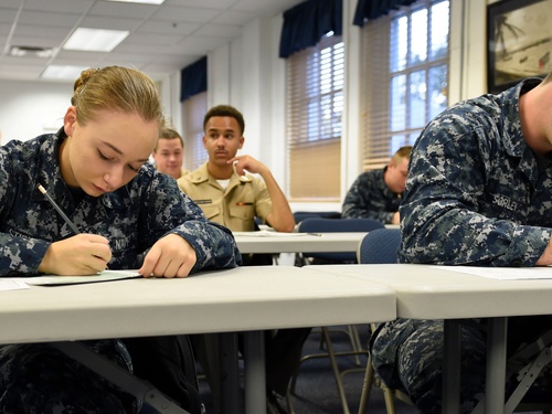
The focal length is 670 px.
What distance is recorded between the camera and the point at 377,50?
572 centimetres

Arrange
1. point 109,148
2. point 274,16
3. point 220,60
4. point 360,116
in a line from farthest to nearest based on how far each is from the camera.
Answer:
point 220,60, point 274,16, point 360,116, point 109,148

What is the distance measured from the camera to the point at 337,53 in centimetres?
631

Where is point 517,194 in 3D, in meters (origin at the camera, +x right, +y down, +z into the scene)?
(0.54, -0.03, 1.50)

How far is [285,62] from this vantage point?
7177 mm

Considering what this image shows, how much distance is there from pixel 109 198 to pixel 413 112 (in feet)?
13.7

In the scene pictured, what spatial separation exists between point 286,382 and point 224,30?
665 centimetres

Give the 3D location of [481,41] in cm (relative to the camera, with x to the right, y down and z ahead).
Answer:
(134, -108, 437)

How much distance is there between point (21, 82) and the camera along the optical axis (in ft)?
35.0

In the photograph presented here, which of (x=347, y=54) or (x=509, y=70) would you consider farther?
(x=347, y=54)

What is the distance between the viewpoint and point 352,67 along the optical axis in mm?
5969

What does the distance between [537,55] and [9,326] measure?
3702mm

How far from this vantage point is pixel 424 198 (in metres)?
1.41

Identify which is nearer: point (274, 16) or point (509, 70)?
point (509, 70)

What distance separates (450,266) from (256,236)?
138cm

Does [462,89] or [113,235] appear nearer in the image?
[113,235]

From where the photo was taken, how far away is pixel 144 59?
9.04 m

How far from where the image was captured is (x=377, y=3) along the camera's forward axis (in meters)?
5.40

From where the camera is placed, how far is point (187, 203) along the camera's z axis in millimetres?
1497

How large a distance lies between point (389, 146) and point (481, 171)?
13.8 feet

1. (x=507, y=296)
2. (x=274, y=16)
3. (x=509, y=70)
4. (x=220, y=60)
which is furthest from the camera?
(x=220, y=60)

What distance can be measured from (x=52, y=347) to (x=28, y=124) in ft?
34.4

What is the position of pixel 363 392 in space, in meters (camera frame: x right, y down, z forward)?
(0.24, 0.51, 1.86)
